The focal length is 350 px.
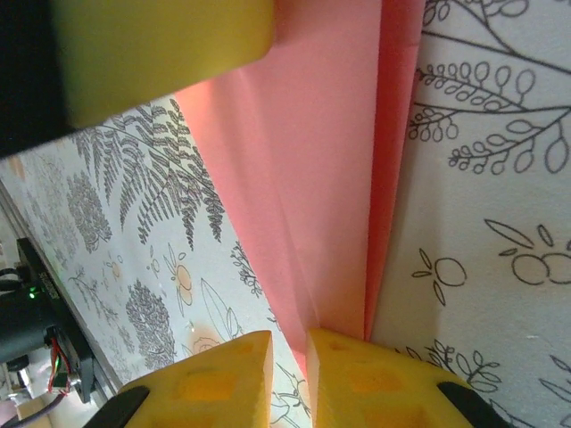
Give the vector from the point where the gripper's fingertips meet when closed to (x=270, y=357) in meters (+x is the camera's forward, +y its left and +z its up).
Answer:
(-0.007, 0.005, 0.000)

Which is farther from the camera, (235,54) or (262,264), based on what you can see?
(262,264)

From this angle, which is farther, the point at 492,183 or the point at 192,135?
the point at 192,135

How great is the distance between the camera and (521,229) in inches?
2.17

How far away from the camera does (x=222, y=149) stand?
0.331 feet

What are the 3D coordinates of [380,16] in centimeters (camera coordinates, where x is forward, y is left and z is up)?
(6.0, -1.6, 3.4)

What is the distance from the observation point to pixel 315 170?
78 millimetres

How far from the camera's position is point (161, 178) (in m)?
0.136

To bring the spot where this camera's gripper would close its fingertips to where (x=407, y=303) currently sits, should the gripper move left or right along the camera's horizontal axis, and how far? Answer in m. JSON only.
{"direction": "right", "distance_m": 0.024}

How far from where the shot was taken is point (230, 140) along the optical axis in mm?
97

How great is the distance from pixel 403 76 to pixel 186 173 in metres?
0.084

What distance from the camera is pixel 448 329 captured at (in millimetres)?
67

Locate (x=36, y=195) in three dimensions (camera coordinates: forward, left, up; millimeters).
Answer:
(314, 230, 16)

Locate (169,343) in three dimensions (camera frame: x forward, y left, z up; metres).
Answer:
(0.168, 0.058, -0.063)

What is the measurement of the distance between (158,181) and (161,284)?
50 mm

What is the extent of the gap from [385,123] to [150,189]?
11.0 centimetres

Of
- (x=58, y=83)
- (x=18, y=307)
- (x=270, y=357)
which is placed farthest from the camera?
(x=18, y=307)

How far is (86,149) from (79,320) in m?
0.182

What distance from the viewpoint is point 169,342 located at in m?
0.168

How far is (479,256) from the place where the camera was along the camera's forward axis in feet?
0.198

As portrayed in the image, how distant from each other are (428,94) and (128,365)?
0.239 meters

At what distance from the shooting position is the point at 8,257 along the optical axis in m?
0.556

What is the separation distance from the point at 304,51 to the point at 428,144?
0.031m

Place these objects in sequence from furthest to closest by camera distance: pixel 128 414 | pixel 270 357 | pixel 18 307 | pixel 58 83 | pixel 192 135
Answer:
1. pixel 18 307
2. pixel 192 135
3. pixel 270 357
4. pixel 128 414
5. pixel 58 83

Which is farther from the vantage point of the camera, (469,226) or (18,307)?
(18,307)

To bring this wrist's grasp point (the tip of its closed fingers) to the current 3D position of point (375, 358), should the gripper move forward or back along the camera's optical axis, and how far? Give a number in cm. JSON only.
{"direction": "back", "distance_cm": 2.1}

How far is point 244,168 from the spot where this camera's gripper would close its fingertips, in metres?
0.050
